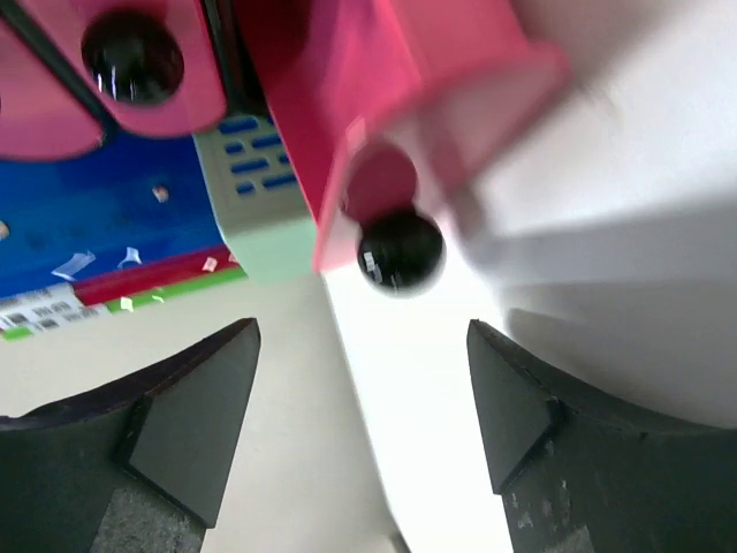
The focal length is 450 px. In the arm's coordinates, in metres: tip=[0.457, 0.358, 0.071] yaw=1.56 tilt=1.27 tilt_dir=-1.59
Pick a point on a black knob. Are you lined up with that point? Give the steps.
Black knob: at (131, 57)
Where the gripper would land, going straight down: (487, 299)
Offset right in the image ~ -0.080 m
Offset up in the image ~ 0.063 m
Image right, in the arm's axes = (cos(yaw), sin(yaw)) = (cos(1.56), sin(1.56)) = (0.011, 1.000)
Image up, in the arm's axes = (-sin(yaw), cos(yaw)) = (-1.000, 0.011)
Move = offset right * image right + offset up * image up = -0.080 * (0.011, 1.000) + 0.063 * (-1.000, 0.011) = (-0.064, -0.079) m
New position = tip + move = (0.457, 0.358) + (-0.064, -0.079) = (0.393, 0.279) m
Distance to move = sqrt((-0.064)**2 + (-0.079)**2) = 0.102 m
Lined up (within 0.02 m)? 0.102 >= 0.02, so no
